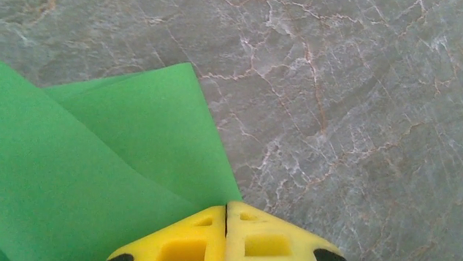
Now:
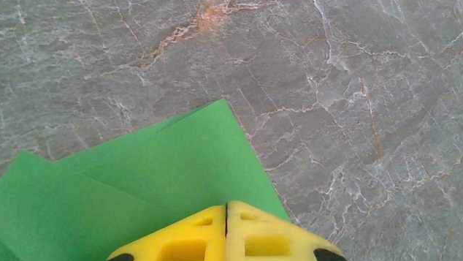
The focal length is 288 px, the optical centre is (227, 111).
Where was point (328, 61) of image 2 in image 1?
[267, 24]
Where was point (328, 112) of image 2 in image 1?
[264, 80]
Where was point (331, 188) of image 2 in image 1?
[264, 163]
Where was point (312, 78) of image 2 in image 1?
[248, 42]
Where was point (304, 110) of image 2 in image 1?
[235, 76]
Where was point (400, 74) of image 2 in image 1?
[350, 41]
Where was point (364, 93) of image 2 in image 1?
[308, 60]
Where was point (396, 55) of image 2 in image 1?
[347, 19]
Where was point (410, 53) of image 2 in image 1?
[362, 18]
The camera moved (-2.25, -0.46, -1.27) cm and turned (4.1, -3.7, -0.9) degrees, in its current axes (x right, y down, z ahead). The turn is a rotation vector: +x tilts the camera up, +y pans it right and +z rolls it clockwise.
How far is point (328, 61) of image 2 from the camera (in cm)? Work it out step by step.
Same point in image 1: (267, 24)
Lens distortion: small
Without the rotation = (267, 24) rotated by (-4.1, 3.7, 0.9) degrees = (286, 46)
Parallax in x = 286 - 328 = -42 px
Pixels from centre = 286 - 227 = 59 px
Depth = (focal length * move right - pixels from centre * move ahead) / parallax = (288 * (-2.25) - 59 * (-1.27)) / (-42) = (-648 - (-74.93)) / (-42) = -573.07 / (-42) = 13.6 cm
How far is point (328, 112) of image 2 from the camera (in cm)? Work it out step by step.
Same point in image 1: (264, 80)
Lens distortion: small
Without the rotation = (264, 80) rotated by (-4.1, 3.7, 0.9) degrees = (283, 101)
Parallax in x = 283 - 328 = -45 px
Pixels from centre = 283 - 227 = 56 px
Depth = (focal length * move right - pixels from centre * move ahead) / parallax = (288 * (-2.25) - 56 * (-1.27)) / (-45) = (-648 - (-71.12)) / (-45) = -576.88 / (-45) = 12.8 cm
